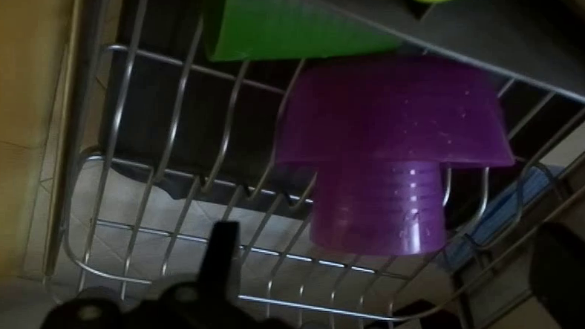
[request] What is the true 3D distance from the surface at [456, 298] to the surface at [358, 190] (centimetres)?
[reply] 25.0 centimetres
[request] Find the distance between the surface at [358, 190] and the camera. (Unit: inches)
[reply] 10.8 inches
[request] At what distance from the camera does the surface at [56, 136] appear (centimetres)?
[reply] 41.0 centimetres
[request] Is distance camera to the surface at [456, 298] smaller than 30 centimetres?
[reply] no
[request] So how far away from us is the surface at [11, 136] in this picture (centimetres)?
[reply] 40.2 centimetres
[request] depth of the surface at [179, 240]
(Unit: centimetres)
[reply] 43.2 centimetres
